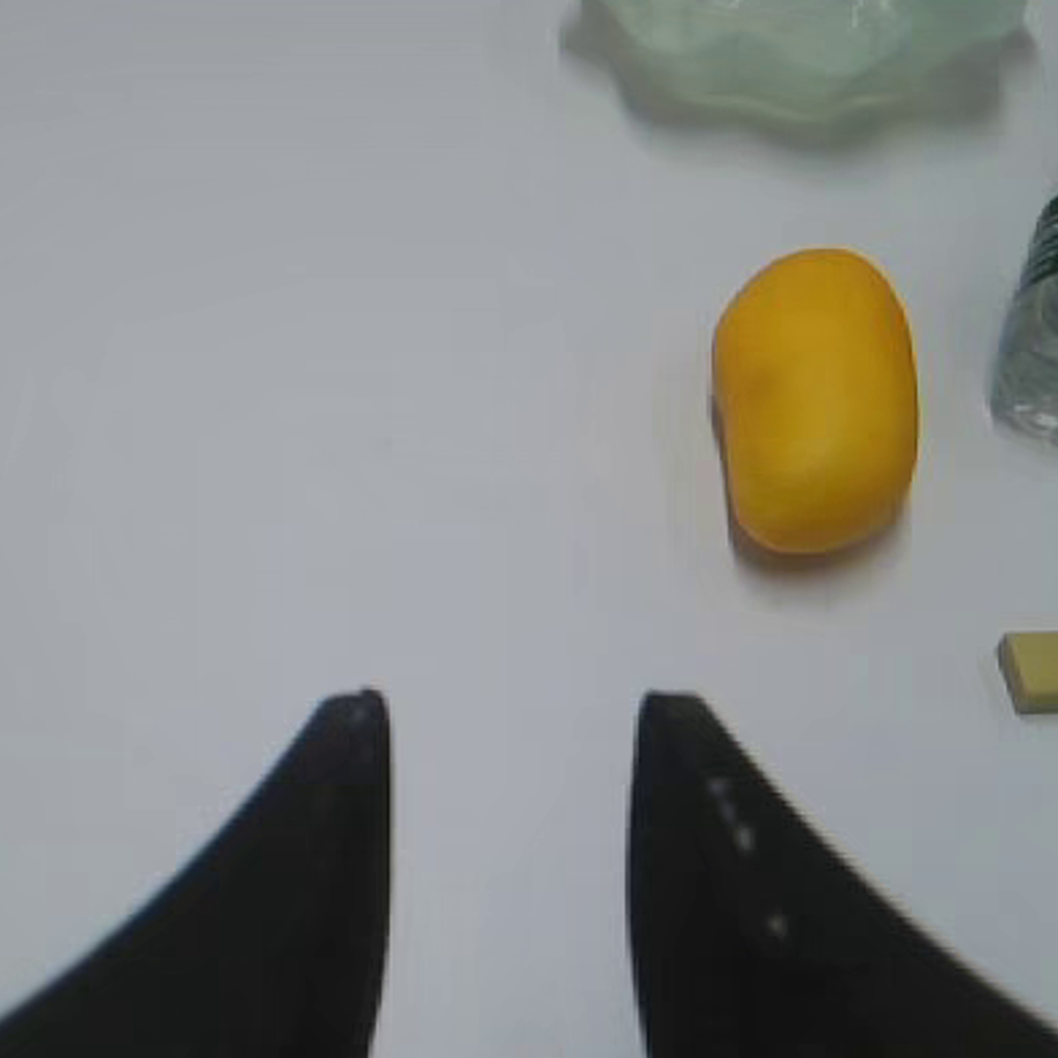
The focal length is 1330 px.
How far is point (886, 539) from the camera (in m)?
0.429
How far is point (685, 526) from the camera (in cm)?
43.1
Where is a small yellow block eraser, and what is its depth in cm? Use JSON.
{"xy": [1053, 669], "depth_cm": 38.6}
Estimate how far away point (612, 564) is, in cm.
42.1
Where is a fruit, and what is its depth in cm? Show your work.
Position in the image: (813, 345)
Edges: (719, 416), (917, 385)
Apparent span = sqrt((917 - 719)**2 + (416 - 385)**2) = 200 px
Real span ~ 6.1 cm
Depth = focal length * real span / apparent span = 1330 * 6.1 / 200 = 40.6 cm
